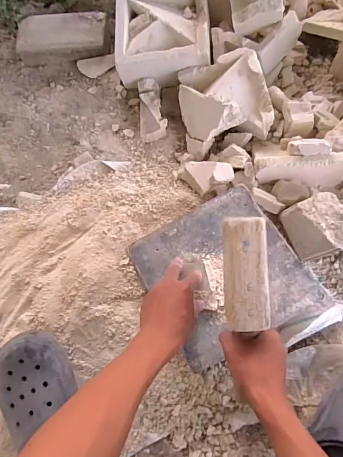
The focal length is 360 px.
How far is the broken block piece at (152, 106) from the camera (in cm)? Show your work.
Edges: (150, 78), (154, 141)
Actual size ≈ 13.9 cm
Size in the image = sqrt((154 - 150)^2 + (141 - 78)^2) = 63 px
Depth = focal length * actual size / size in the image = 360 * 13.9 / 63 = 79.4 cm
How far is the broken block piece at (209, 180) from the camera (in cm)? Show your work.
Edges: (179, 176), (234, 176)
Actual size ≈ 10.4 cm
Size in the image = 234 - 179 = 55 px
Depth = focal length * actual size / size in the image = 360 * 10.4 / 55 = 68.1 cm
